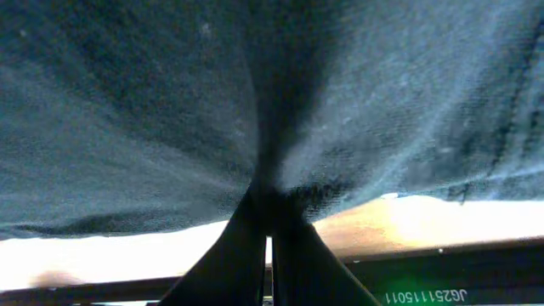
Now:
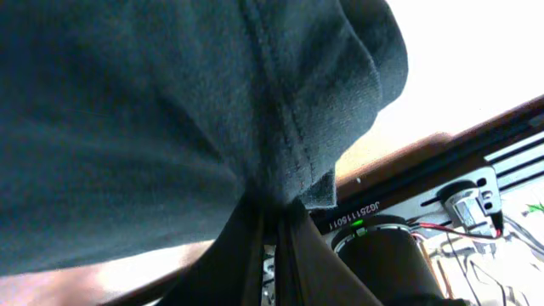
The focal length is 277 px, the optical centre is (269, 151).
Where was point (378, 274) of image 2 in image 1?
out of view
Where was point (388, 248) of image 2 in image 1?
out of view
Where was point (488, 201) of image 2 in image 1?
out of view
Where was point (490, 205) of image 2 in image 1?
out of view
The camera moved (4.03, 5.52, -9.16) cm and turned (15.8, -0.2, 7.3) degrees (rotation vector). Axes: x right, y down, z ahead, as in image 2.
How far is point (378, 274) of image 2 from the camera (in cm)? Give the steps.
Match in image 1: out of view, so can't triangulate
Estimated depth ≈ 19.8 cm
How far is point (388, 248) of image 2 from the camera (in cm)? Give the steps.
Match in image 1: out of view, so can't triangulate
Estimated depth ≈ 20.8 cm
